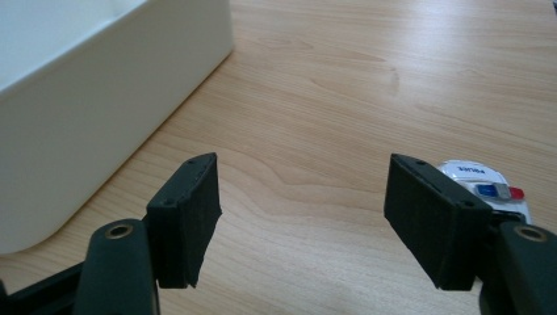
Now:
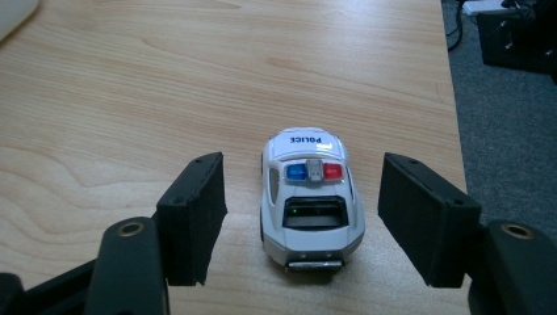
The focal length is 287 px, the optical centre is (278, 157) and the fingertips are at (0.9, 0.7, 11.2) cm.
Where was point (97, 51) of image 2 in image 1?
[278, 86]
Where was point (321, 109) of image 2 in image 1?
[467, 148]
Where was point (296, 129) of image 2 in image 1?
[458, 161]
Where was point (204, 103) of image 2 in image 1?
[368, 133]
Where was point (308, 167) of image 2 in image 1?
[496, 188]
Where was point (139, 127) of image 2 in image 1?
[320, 146]
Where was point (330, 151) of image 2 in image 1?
[495, 180]
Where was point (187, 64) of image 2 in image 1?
[349, 102]
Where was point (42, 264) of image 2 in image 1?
[266, 233]
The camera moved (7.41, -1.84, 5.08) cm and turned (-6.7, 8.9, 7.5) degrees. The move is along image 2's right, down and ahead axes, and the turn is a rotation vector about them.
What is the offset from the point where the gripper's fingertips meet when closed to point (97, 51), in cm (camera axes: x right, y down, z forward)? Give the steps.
Match in image 1: (278, 86)
Lens distortion: small
With the camera's turn undone = (278, 86) rotated by (6.7, -8.9, -7.5) degrees = (220, 51)
Parallax in x = 220 − 97 = 123 px
Pixels from centre = 220 − 278 = -58 px
Depth = (focal length × move right − pixels from centre × move ahead) / parallax = (287 × 7.41 − (-58) × 5.08) / 123 = (2126.67 − (-294.64)) / 123 = 2421.31 / 123 = 19.7 cm
Right of the camera = (x − centre x) × depth / focal length = (97 − 278) × 19.7 / 287 = -12.4 cm
Down from the camera = (y − centre y) × depth / focal length = (51 − 157) × 19.7 / 287 = -7.3 cm
From the fingertips = (right, down, depth) − fingertips = (-12.4, -7.3, 19.7) − (0.9, 0.7, 11.2) = (-13.3, -8.0, 8.5) cm
If I closed now, would that point be between the fingertips? no
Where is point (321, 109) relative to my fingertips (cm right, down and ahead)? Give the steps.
Match in image 1: (467, 148)
Lens distortion: small
With the camera's turn undone = (467, 148) rotated by (6.7, -8.9, -7.5) degrees = (406, 96)
Parallax in x = 406 − 321 = 85 px
Pixels from centre = 406 − 278 = 128 px
Depth = (focal length × move right − pixels from centre × move ahead) / parallax = (287 × 7.41 − 128 × 5.08) / 85 = (2126.67 − 650.24) / 85 = 1476.43 / 85 = 17.4 cm
Right of the camera = (x − centre x) × depth / focal length = (321 − 278) × 17.4 / 287 = 2.6 cm
Down from the camera = (y − centre y) × depth / focal length = (109 − 157) × 17.4 / 287 = -2.9 cm
From the fingertips = (right, down, depth) − fingertips = (2.6, -2.9, 17.4) − (0.9, 0.7, 11.2) = (1.7, -3.6, 6.2) cm
If I closed now, would that point be between the fingertips? no
